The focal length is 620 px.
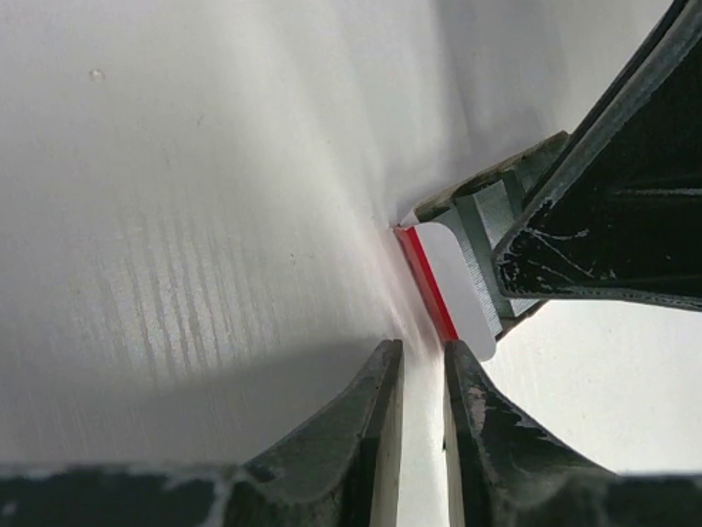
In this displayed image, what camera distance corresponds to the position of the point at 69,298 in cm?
11.7

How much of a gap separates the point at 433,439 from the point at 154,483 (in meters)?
0.13

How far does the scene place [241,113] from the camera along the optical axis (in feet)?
0.45

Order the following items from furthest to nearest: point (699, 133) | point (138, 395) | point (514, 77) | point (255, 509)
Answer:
1. point (514, 77)
2. point (138, 395)
3. point (699, 133)
4. point (255, 509)

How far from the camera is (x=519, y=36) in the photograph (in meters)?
0.18

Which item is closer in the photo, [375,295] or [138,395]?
[138,395]

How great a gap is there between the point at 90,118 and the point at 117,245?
2.4 cm

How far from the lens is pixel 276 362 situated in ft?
0.45

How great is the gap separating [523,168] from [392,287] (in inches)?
2.15

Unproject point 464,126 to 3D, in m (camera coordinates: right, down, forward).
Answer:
(0.032, -0.038, 0.170)

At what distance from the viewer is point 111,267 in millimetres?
121

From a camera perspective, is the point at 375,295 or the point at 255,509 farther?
the point at 375,295

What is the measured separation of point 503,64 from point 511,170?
3.4 cm

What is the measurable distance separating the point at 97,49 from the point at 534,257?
0.10 m

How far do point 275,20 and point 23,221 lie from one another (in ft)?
0.22

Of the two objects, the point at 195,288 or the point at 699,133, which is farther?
the point at 195,288

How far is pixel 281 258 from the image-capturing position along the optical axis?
13.9cm

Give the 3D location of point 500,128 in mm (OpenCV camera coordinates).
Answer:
(44, -40, 178)

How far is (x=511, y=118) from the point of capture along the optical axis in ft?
0.59

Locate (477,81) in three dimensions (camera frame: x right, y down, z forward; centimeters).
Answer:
(3.7, -5.2, 17.4)

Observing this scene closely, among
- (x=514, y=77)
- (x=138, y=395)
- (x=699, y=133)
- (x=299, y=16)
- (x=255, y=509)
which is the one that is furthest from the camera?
(x=514, y=77)

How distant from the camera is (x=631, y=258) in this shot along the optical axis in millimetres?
120

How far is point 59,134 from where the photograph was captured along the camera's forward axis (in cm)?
11.8
